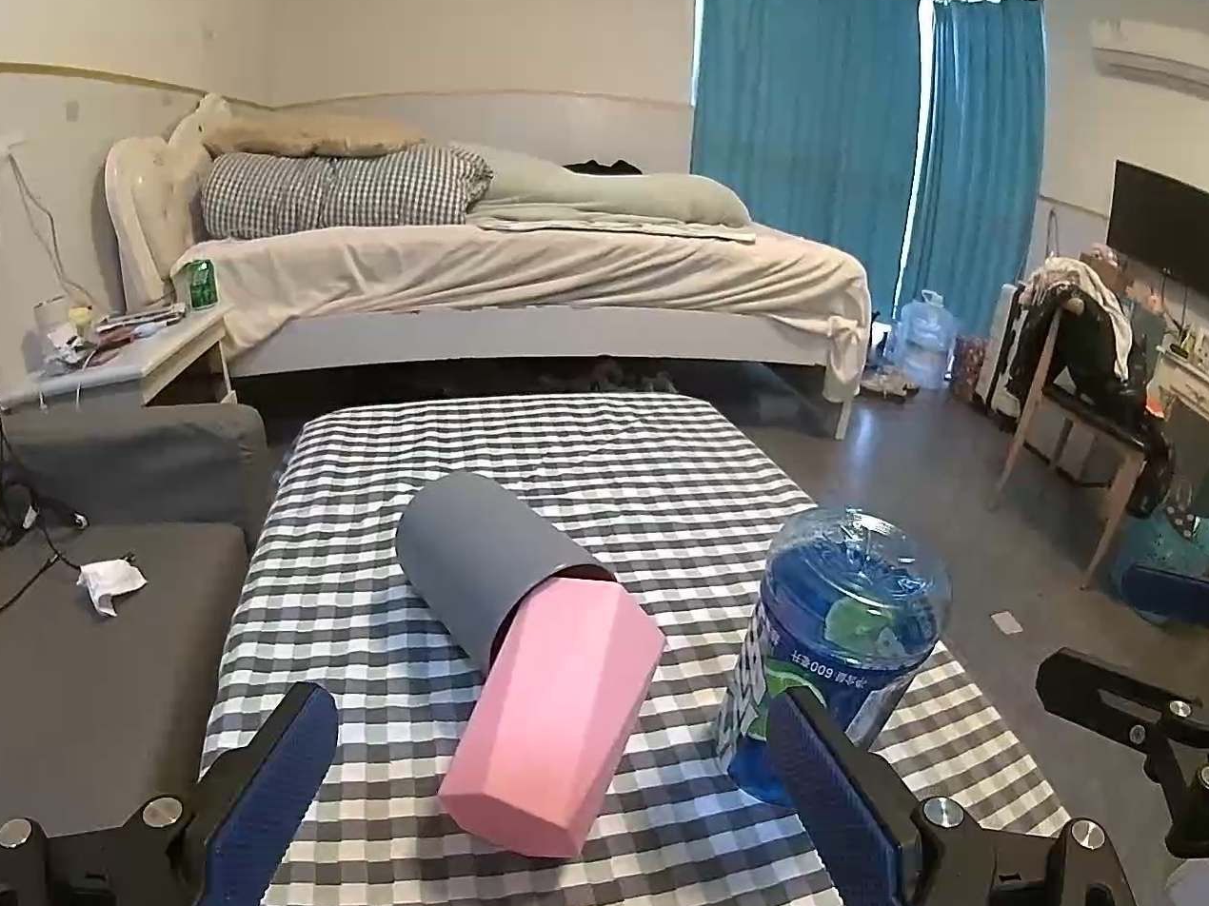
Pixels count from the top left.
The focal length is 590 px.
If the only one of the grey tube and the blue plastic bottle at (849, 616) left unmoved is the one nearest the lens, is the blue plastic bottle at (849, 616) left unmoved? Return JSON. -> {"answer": "yes"}
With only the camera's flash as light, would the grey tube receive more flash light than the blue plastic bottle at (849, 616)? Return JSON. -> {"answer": "no"}
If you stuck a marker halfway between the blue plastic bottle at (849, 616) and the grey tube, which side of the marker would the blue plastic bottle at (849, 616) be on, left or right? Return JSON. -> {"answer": "right"}
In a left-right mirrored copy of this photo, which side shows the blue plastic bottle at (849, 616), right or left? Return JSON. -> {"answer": "left"}
